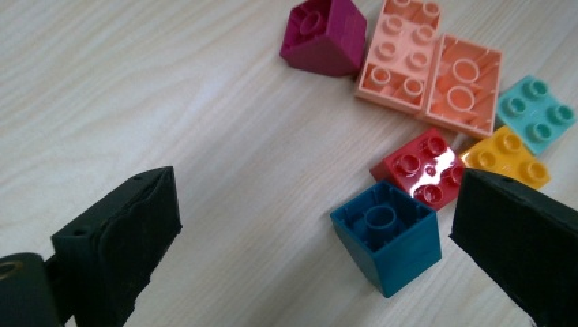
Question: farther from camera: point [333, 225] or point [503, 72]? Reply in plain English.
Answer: The farther one is point [503, 72].

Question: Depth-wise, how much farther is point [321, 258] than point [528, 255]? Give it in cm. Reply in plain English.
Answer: Roughly 7.1 cm farther from the camera.

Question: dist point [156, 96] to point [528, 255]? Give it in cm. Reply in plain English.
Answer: It comes to 16.2 cm.

